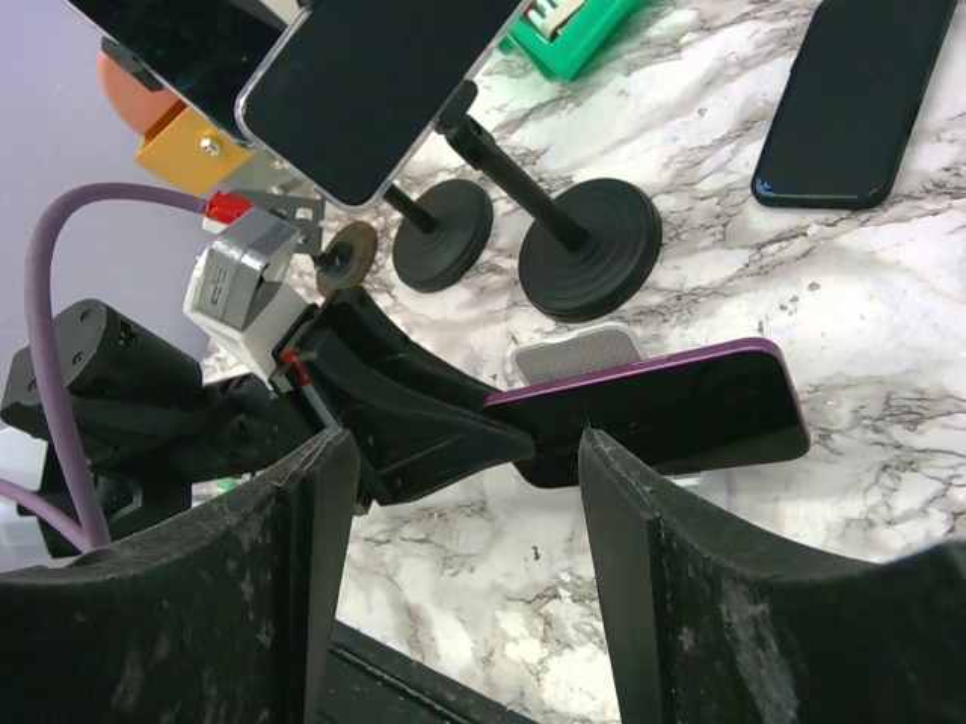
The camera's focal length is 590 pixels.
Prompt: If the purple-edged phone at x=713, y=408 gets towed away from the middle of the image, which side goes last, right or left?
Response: Left.

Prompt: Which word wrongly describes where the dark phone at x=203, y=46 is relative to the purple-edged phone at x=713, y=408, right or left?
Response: Right.

